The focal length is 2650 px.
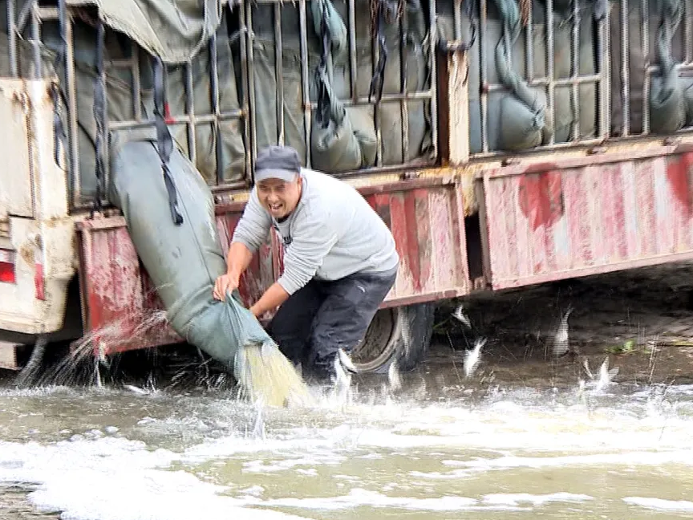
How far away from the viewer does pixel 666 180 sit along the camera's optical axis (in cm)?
1564

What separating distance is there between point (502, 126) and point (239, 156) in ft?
6.25

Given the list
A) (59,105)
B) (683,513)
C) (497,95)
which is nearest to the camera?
(683,513)

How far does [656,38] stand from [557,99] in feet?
2.70

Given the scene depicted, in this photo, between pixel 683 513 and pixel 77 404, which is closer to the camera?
pixel 683 513

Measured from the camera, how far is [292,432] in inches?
486

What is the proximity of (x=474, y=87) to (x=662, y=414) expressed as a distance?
2.61 m

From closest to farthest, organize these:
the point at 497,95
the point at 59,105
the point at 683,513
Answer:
1. the point at 683,513
2. the point at 59,105
3. the point at 497,95

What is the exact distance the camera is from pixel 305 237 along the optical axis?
40.8 feet

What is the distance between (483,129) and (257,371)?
279 centimetres

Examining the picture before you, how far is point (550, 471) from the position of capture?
1117cm

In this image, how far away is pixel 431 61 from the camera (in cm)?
1449

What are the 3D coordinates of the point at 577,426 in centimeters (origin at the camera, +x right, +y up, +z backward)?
(109, -79, -1254)

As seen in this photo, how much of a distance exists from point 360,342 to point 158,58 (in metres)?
2.16

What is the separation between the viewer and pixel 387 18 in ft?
46.3

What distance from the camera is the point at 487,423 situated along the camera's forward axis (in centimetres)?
1270

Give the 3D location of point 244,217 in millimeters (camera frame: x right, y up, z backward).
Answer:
(-494, 207, -12817)

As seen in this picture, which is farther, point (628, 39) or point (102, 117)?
point (628, 39)

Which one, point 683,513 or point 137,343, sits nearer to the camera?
point 683,513

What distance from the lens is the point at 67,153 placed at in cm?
1253

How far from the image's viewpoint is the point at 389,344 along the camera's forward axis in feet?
48.3

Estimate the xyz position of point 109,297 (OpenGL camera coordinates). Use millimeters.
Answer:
(-1138, -179, -12730)

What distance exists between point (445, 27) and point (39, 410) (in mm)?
3240
